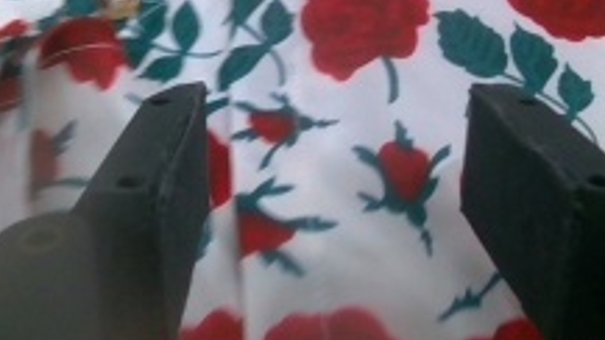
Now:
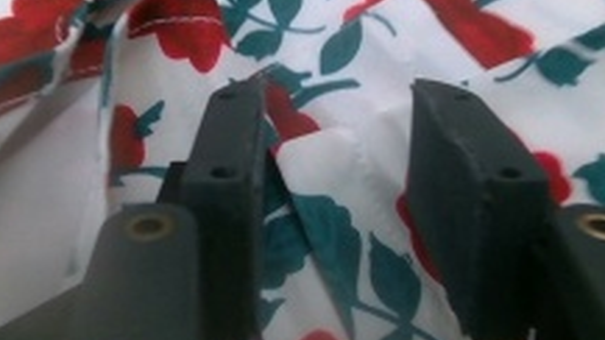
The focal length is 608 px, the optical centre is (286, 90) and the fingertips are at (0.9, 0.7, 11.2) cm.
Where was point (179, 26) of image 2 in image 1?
[85, 57]
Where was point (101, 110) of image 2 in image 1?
[17, 134]
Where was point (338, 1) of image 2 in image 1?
[233, 25]
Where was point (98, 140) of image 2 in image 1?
[15, 161]
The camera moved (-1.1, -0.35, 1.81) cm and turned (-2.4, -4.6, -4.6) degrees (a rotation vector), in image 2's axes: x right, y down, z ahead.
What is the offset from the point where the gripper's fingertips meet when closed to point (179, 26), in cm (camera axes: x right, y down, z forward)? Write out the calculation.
Same point in image 1: (85, 57)
Lens distortion: small
With the camera's turn undone = (85, 57) rotated by (2.4, 4.6, 4.6) degrees = (141, 19)
Parallax in x = 141 − 179 = -38 px
Pixels from centre = 141 − 286 = -145 px
Depth = (focal length × move right − pixels from centre × move ahead) ÷ parallax = (608 × (-1.1) − (-145) × 1.81) ÷ (-38) = (-668.8 − (-262.45)) ÷ (-38) = -406.35 ÷ (-38) = 10.7 cm
Right of the camera = (x − centre x) × depth ÷ focal length = (179 − 286) × 10.7 ÷ 608 = -1.9 cm
Down from the camera = (y − centre y) × depth ÷ focal length = (26 − 90) × 10.7 ÷ 608 = -1.1 cm
Offset = (right, down, depth) − fingertips = (-1.9, -1.1, 10.7) − (0.9, 0.7, 11.2) = (-2.8, -1.8, -0.5) cm
Is that point where the fingertips would close? no
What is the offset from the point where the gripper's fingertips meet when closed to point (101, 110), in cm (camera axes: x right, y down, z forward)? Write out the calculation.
Same point in image 1: (17, 134)
Lens distortion: small
With the camera's turn undone = (17, 134) rotated by (2.4, 4.6, 4.6) degrees = (72, 88)
Parallax in x = 72 − 101 = -29 px
Pixels from centre = 72 − 286 = -214 px
Depth = (focal length × move right − pixels from centre × move ahead) ÷ parallax = (608 × (-1.1) − (-214) × 1.81) ÷ (-29) = (-668.8 − (-387.34)) ÷ (-29) = -281.46 ÷ (-29) = 9.7 cm
Right of the camera = (x − centre x) × depth ÷ focal length = (101 − 286) × 9.7 ÷ 608 = -3.0 cm
Down from the camera = (y − centre y) × depth ÷ focal length = (110 − 90) × 9.7 ÷ 608 = 0.3 cm
Offset = (right, down, depth) − fingertips = (-3.0, 0.3, 9.7) − (0.9, 0.7, 11.2) = (-3.9, -0.4, -1.5) cm
Is that point where the fingertips would close? maybe
